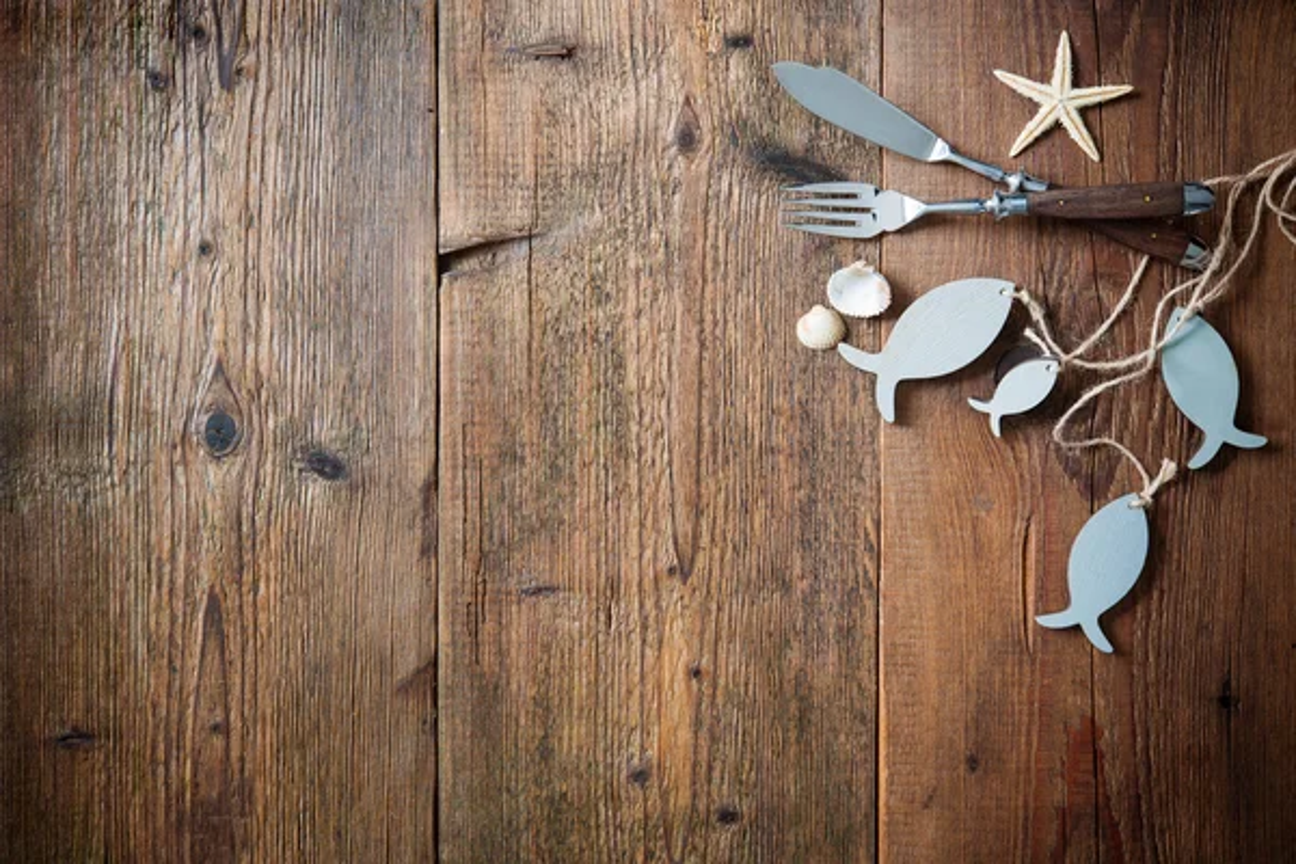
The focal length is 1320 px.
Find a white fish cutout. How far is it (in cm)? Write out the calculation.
Pixel: (936, 335)
Endpoints: (878, 376), (1011, 284)
Apparent size = √((1011 − 878)² + (376 − 284)²) = 162 px
Actual size ≈ 7.1 cm
Distance = focal length × actual size / apparent size = 1320 × 7.1 / 162 = 57.9 cm
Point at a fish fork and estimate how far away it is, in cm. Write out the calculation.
Pixel: (903, 208)
Endpoints: (783, 212), (1210, 199)
Apparent size = √((1210 − 783)² + (212 − 199)²) = 427 px
Actual size ≈ 18.9 cm
Distance = focal length × actual size / apparent size = 1320 × 18.9 / 427 = 58.4 cm
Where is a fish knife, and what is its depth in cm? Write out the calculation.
Pixel: (929, 145)
Endpoints: (774, 72), (1206, 253)
Apparent size = √((1206 − 774)² + (253 − 72)²) = 468 px
Actual size ≈ 20.5 cm
Distance = focal length × actual size / apparent size = 1320 × 20.5 / 468 = 57.8 cm
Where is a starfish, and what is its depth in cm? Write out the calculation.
Pixel: (1059, 102)
Endpoints: (994, 74), (1122, 96)
Apparent size = √((1122 − 994)² + (96 − 74)²) = 130 px
Actual size ≈ 5.7 cm
Distance = focal length × actual size / apparent size = 1320 × 5.7 / 130 = 57.9 cm
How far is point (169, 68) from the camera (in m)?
0.60
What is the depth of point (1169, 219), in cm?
57.8
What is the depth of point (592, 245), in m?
0.60
